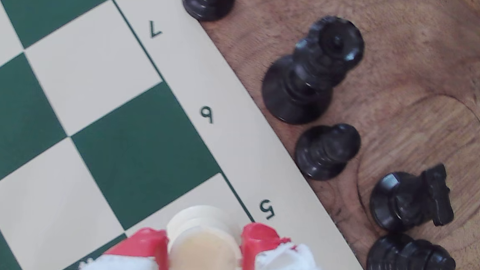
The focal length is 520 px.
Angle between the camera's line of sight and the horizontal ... 77°
